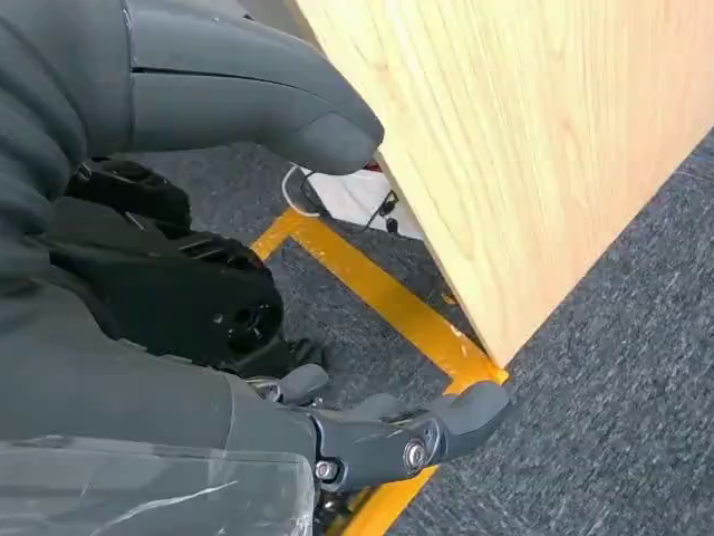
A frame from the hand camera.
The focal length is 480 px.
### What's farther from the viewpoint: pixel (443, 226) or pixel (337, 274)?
The farther one is pixel (337, 274).

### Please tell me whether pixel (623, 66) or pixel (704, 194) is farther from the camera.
It would be pixel (704, 194).

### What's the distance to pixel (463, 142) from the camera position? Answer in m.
0.415m or so.

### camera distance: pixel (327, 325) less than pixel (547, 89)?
no

